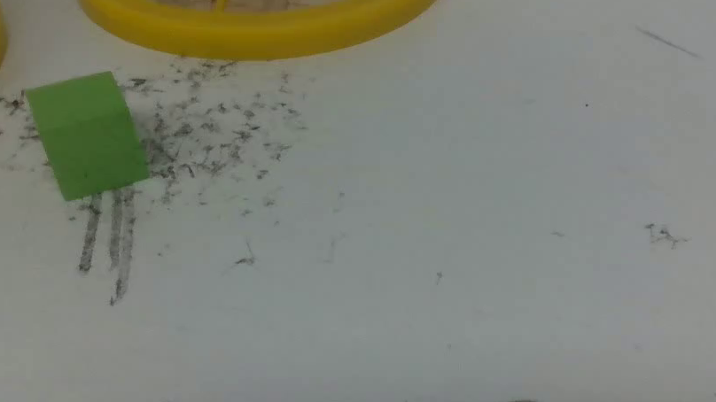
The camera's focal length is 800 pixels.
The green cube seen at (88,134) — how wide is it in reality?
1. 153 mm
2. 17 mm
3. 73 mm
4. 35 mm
4. 35 mm
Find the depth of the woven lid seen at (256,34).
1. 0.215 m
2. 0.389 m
2. 0.389 m
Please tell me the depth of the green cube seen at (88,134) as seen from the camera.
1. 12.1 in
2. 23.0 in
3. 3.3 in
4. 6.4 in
1. 12.1 in
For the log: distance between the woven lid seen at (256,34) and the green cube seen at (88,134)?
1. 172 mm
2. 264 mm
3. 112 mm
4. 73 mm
3. 112 mm
